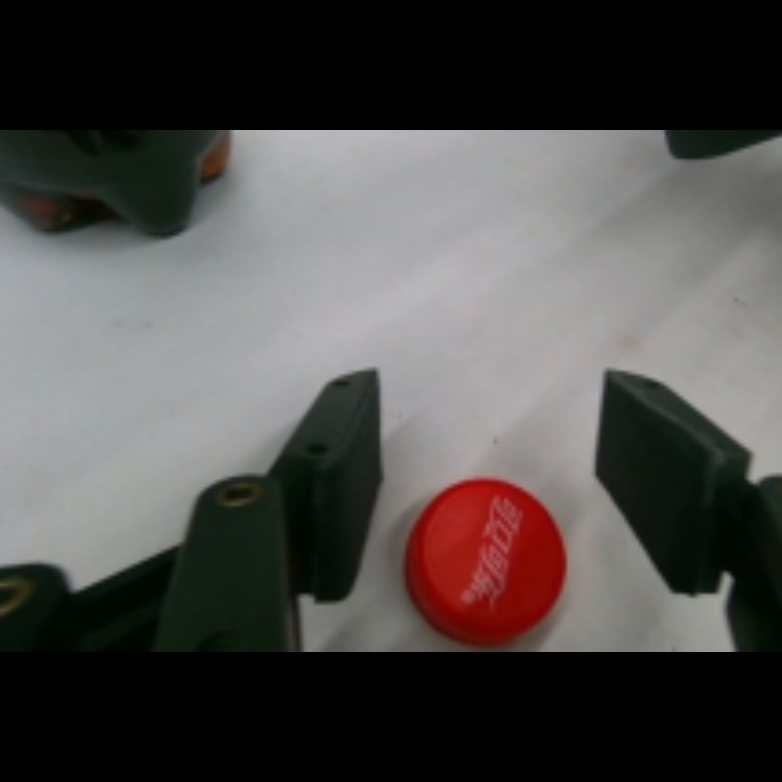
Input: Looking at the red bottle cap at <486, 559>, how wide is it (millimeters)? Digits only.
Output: 31
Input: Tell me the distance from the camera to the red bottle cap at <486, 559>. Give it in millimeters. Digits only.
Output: 94
